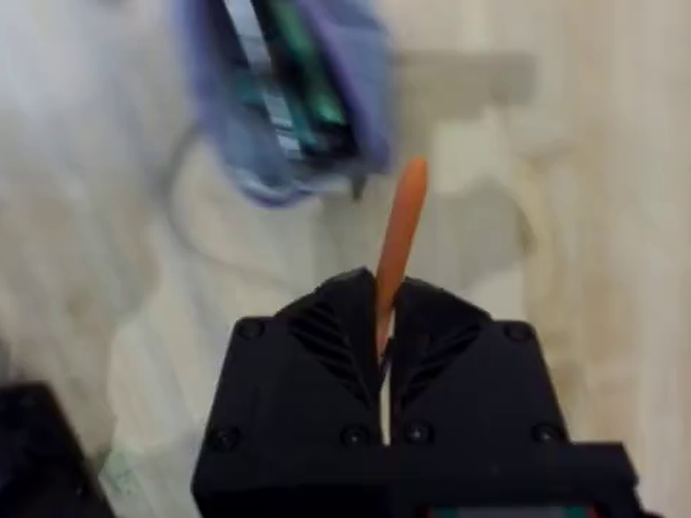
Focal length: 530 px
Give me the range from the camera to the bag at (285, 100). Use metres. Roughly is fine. 0.32m
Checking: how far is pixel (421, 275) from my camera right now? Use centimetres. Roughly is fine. 40cm
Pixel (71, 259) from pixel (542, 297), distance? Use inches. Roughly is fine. 14in
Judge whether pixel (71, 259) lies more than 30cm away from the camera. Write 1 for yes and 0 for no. 1
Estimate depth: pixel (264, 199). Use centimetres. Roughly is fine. 36cm
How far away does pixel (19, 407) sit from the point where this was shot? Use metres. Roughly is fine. 0.43m
